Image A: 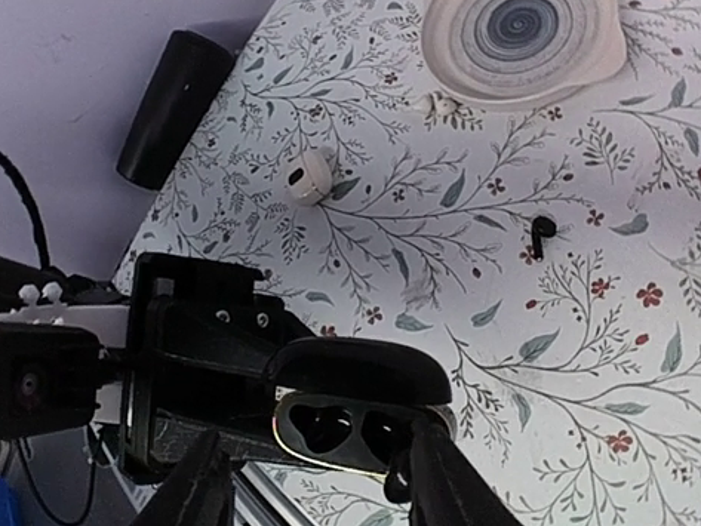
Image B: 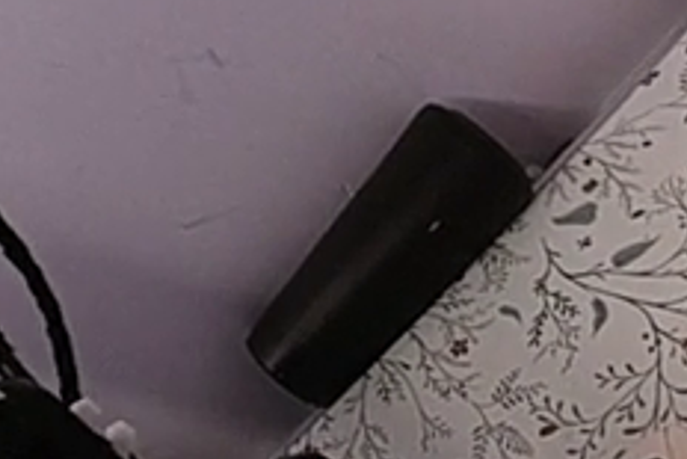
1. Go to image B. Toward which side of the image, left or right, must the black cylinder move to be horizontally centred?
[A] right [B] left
[B] left
